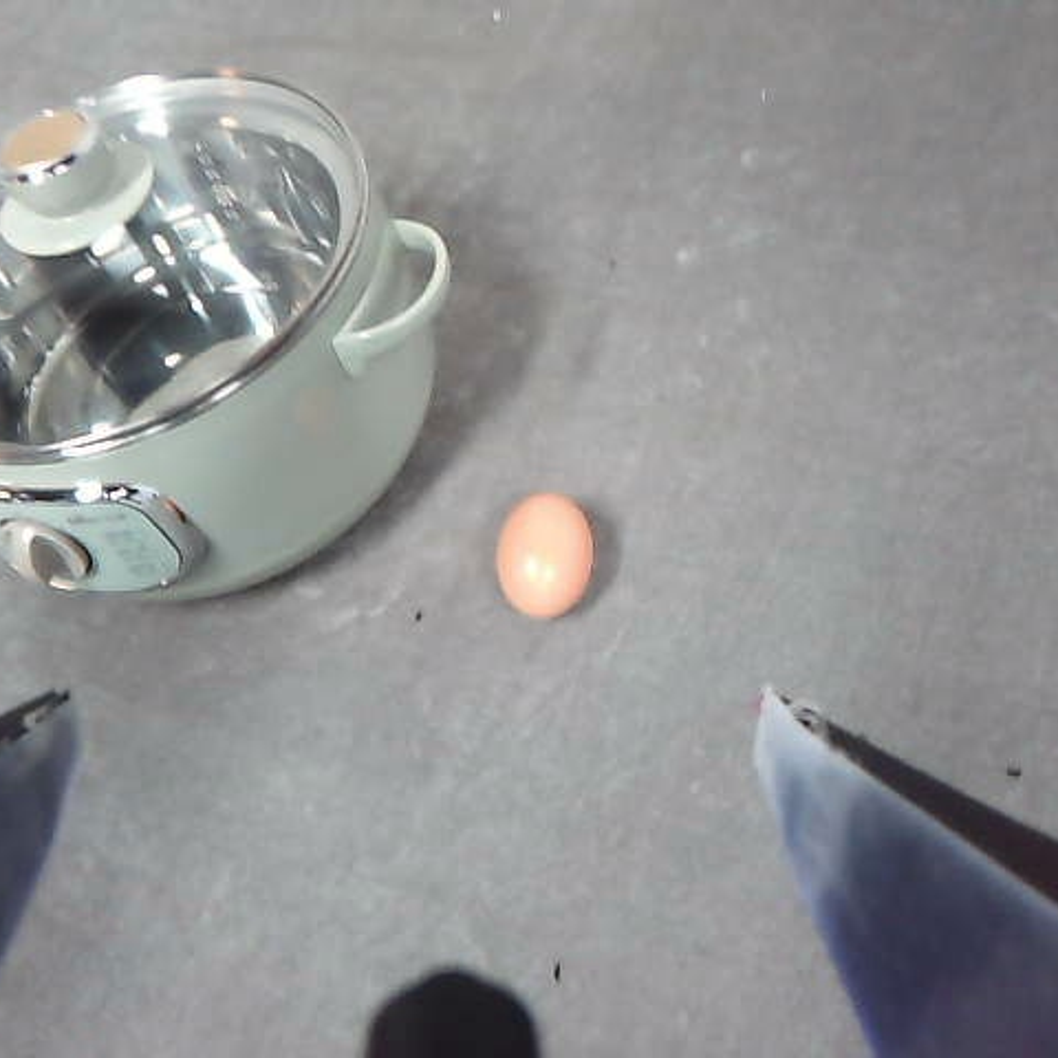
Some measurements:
Measure the pot at (150, 329) to the egg at (547, 541), straight line. I need it in cm. Roughly is fine.
26
Would you mind estimating how wide the egg is in cm? Roughly is fine.
4
Of the lid and the egg, which one is farther from the camera?
lid
